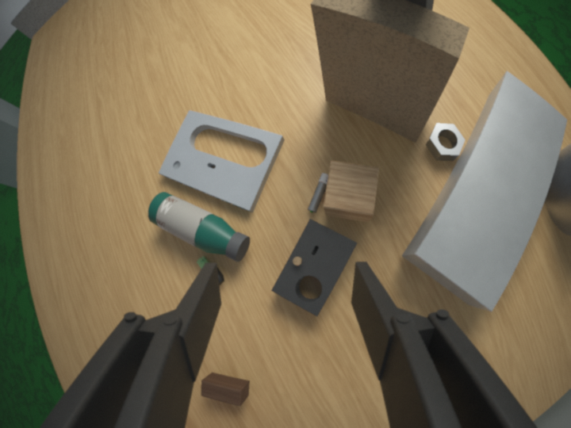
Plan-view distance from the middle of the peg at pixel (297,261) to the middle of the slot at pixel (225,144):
17 cm
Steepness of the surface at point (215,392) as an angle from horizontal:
0 deg
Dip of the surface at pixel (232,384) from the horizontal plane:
89 deg
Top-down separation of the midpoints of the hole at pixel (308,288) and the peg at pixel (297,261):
3 cm
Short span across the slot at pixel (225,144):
4 cm
